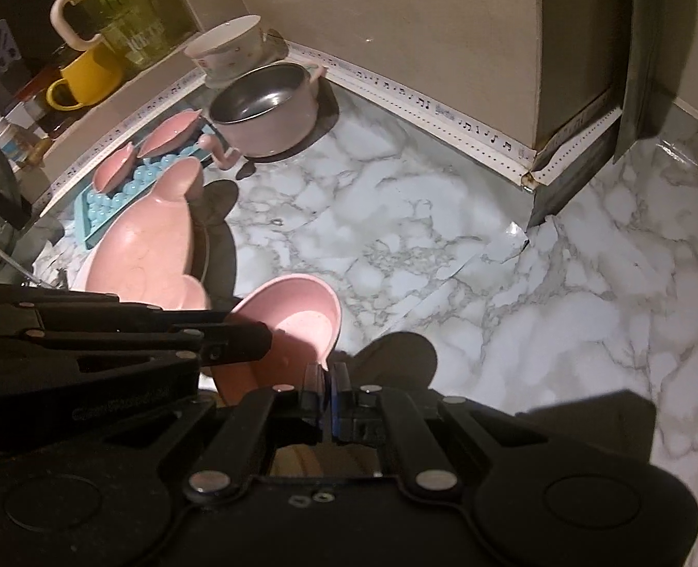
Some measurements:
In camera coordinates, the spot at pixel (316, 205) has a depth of 377 mm.
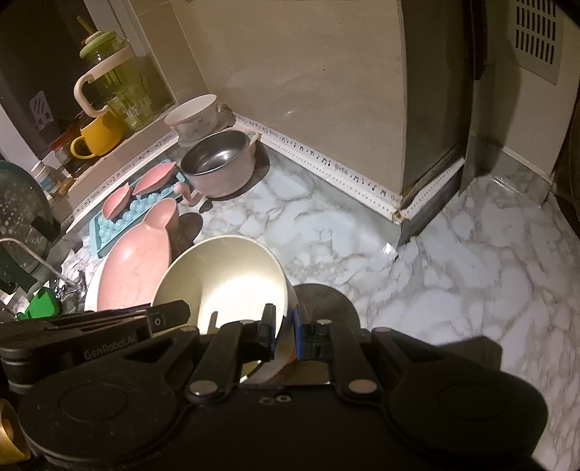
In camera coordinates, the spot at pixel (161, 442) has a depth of 37 mm.
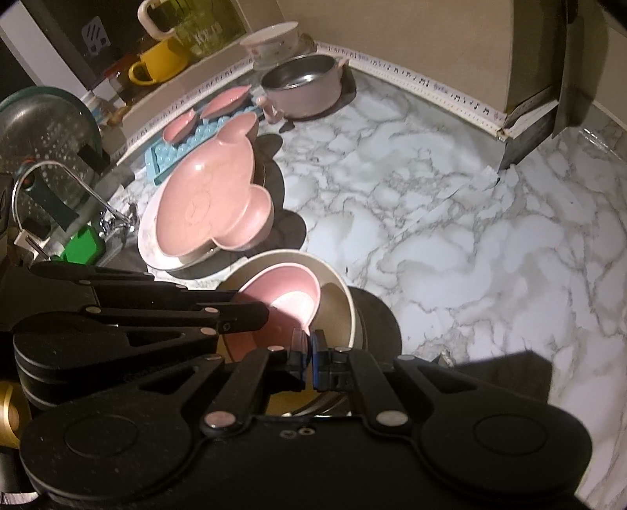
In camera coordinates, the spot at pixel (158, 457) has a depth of 40 mm.
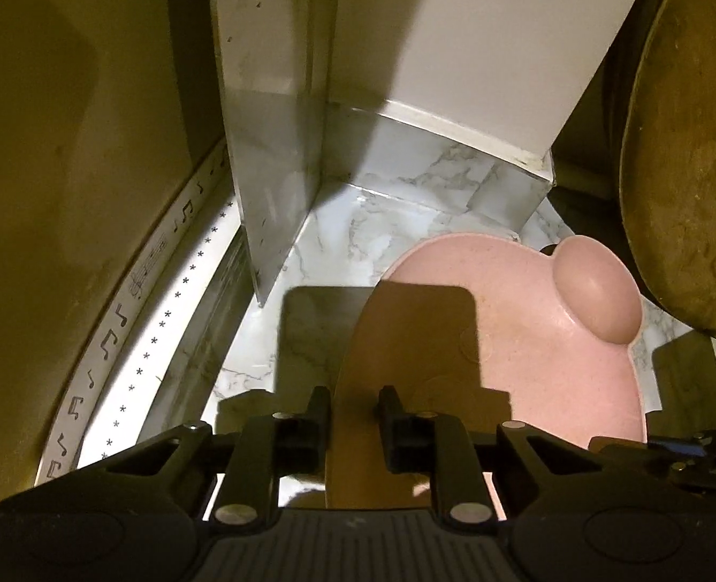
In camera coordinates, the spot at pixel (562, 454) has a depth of 78 mm.
